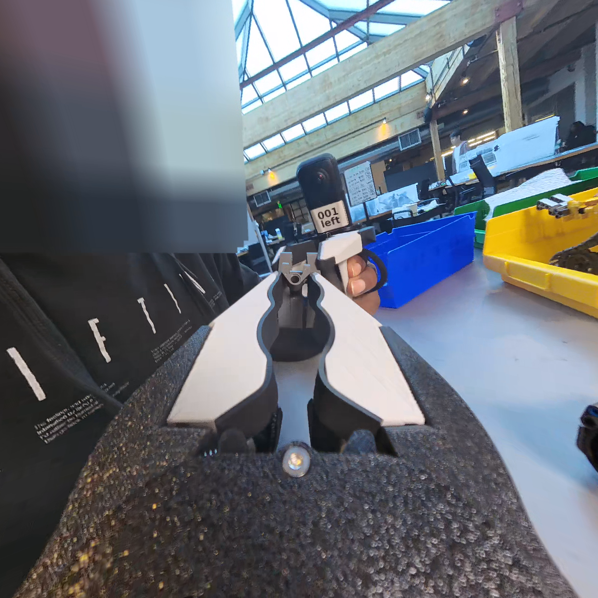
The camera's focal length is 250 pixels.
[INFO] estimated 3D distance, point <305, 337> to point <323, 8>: 676 cm
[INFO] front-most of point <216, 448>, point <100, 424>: point <216, 448>
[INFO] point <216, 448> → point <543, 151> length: 453 cm
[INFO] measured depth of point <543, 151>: 300 cm
